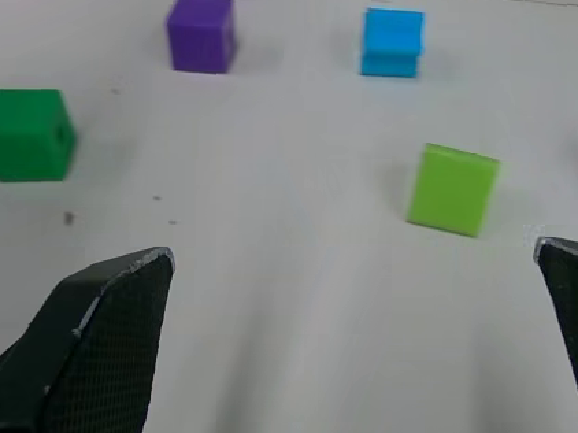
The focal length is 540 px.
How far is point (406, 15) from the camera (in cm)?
26.7
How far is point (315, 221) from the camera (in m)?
0.217
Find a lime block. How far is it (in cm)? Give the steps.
Pixel: (454, 187)
Edges: (441, 229), (463, 151)
Apparent size = sqrt((463 - 441)^2 + (229 - 151)^2) = 81 px
Physical size: about 3.2 cm
Depth = focal length * physical size / apparent size = 540 * 3.2 / 81 = 21.3 cm
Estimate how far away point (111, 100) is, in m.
0.267
